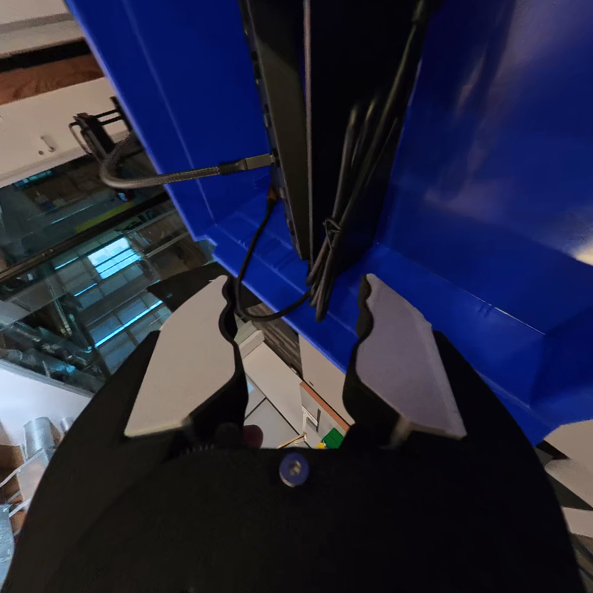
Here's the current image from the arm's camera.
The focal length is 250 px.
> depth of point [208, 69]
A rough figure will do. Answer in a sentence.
Measured from the camera, point [208, 69] is 18 centimetres away.
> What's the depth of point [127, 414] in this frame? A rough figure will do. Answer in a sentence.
Point [127, 414] lies at roughly 6 centimetres from the camera.
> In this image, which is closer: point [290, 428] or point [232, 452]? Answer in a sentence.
Of point [290, 428] and point [232, 452], the camera is closer to point [232, 452].
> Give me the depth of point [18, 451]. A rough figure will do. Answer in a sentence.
Measured from the camera, point [18, 451] is 276 centimetres away.
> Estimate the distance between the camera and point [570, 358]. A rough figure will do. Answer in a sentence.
The scene depth at point [570, 358] is 13 centimetres.
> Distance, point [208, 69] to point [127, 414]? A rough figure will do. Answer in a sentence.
Point [208, 69] and point [127, 414] sit about 22 centimetres from each other.
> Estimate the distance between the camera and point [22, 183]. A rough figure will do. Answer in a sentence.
Point [22, 183] has a depth from the camera of 337 centimetres.
